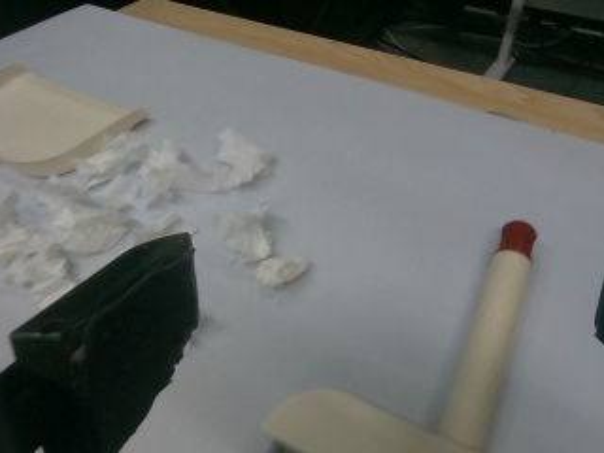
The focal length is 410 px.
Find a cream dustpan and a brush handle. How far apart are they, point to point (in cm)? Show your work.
Cream dustpan: at (31, 125), depth ≈ 35.7 cm
Brush handle: at (472, 397), depth ≈ 19.3 cm
Gap across the image ≈ 38.0 cm
Depth gap = 35.7 - 19.3 = 16.4 cm
Total distance = √(gap across the image² + depth gap²) = √(38.0² + 16.4²) = 41.4 cm
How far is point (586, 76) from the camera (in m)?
1.590
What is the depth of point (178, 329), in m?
0.077
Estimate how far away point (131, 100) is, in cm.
38.5
